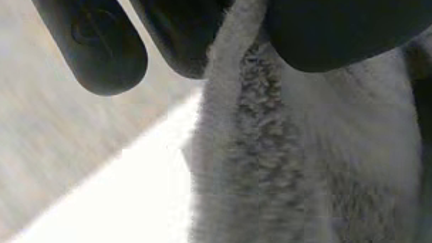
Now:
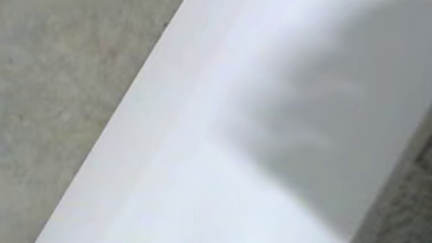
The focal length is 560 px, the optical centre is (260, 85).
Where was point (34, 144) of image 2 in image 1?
[56, 150]
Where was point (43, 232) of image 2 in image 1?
[34, 223]
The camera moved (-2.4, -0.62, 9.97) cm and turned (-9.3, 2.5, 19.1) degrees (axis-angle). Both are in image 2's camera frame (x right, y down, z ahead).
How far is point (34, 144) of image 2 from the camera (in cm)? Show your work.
Same point in image 1: (56, 150)
Lens distortion: small
Corrected for the turn = (56, 150) rotated by (9.3, -2.5, -19.1) degrees = (49, 128)
Parallax in y = 128 - 144 = -16 px
Pixels from centre = 128 - 85 = 43 px
Depth = (focal length * move down - pixels from centre * move ahead) / parallax = (560 * (-0.62) - 43 * 9.97) / (-16) = (-347.2 - 428.71) / (-16) = -775.91 / (-16) = 48.5 cm
